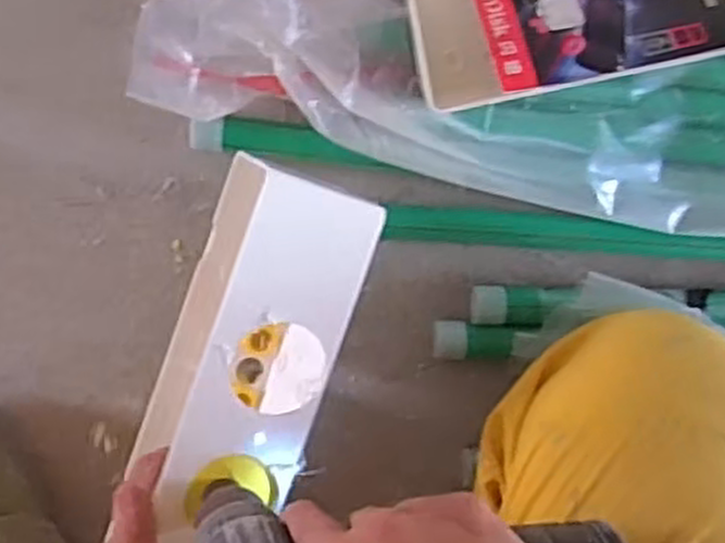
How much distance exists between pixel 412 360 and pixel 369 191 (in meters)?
0.129

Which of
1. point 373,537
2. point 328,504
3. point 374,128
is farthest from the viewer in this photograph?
point 328,504

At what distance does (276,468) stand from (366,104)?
23.6cm

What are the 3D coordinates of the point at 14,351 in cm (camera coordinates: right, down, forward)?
(-24.5, 5.6, 61.4)

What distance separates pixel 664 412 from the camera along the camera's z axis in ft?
1.607

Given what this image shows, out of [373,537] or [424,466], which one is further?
[424,466]

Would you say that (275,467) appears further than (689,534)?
Yes

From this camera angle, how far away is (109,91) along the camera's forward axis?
59.0 cm

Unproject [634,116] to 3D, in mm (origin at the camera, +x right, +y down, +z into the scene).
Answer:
(185, -106, 589)

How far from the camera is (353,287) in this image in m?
0.496

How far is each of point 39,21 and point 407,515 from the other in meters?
0.418

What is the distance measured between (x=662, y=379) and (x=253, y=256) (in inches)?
9.57

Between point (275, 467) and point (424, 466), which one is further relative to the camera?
point (424, 466)

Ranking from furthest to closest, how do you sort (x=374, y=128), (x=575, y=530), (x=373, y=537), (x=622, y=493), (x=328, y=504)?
(x=328, y=504), (x=374, y=128), (x=622, y=493), (x=575, y=530), (x=373, y=537)

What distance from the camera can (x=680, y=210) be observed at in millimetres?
596

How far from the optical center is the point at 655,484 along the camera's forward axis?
0.462m

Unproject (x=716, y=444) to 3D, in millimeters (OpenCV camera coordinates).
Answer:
(190, 93, 474)

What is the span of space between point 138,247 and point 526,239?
0.273 m

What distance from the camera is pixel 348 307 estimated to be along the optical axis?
1.634 feet

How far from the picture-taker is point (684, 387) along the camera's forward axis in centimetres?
49.7

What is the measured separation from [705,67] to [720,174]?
0.240 ft

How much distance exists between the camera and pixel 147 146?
0.598 metres

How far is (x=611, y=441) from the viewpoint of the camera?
1.604 ft
